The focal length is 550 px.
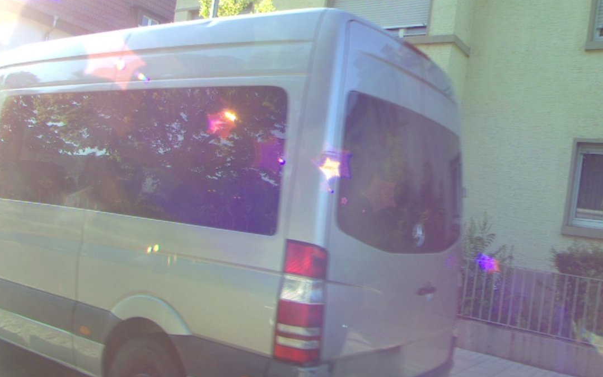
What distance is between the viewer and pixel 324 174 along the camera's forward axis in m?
2.71

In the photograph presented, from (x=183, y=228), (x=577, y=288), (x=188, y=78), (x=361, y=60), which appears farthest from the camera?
(x=577, y=288)

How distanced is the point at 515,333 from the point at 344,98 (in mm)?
4721

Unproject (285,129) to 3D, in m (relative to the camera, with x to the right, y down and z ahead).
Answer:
(-0.07, -0.29, 2.89)

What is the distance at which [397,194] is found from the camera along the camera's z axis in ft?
10.2

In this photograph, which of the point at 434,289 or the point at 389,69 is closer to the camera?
the point at 389,69

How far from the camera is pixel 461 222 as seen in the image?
13.0 ft

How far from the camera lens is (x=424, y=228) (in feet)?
11.4

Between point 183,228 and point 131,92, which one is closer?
point 183,228

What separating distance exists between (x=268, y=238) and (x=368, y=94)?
35.4 inches

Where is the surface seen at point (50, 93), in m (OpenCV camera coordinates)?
(-1.79, -0.65, 4.38)

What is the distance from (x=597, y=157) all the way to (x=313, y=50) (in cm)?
794

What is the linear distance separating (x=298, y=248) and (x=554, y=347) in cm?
460

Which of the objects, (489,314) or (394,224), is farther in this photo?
(489,314)

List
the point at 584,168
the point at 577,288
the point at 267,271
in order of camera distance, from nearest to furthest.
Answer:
1. the point at 267,271
2. the point at 577,288
3. the point at 584,168

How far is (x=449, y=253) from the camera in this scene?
3703 mm

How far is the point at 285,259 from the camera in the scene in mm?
2686

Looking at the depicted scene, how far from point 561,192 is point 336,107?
750 cm

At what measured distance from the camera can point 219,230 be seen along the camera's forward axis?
2.96 meters

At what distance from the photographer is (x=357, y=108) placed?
9.22 ft

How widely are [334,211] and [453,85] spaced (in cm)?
162

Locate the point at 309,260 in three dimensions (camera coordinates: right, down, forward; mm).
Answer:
(40, 321, 2566)

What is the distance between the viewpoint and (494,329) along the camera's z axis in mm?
6437
